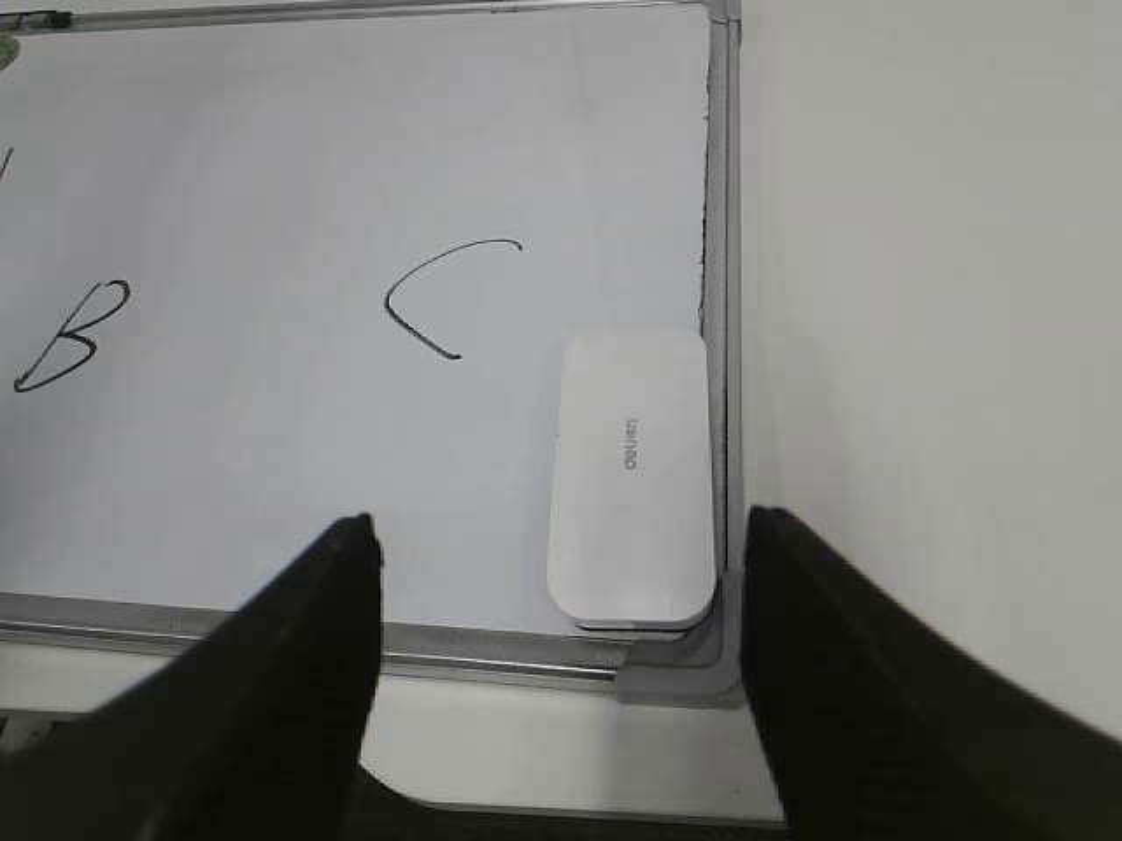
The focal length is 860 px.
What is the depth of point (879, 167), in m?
0.470
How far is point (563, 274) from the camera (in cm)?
43.8
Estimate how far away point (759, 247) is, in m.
0.445
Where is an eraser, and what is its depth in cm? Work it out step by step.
Pixel: (633, 477)
Opposite edges: (553, 480), (712, 480)
Size in pixels = 712 − 553 = 159 px
Real size ≈ 6.3 cm
Depth = focal length × real size ÷ size in pixels = 860 × 6.3 ÷ 159 = 34.1 cm
